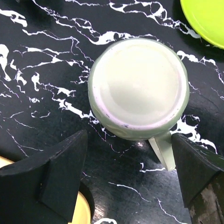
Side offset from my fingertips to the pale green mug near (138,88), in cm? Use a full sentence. The horizontal offset in the image from the tool tip to the pale green mug near (138,88) is 0.6 centimetres to the right.
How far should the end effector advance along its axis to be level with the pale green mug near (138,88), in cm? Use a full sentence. The fingertips would draw even with the pale green mug near (138,88) after a forward move of 2.1 centimetres.
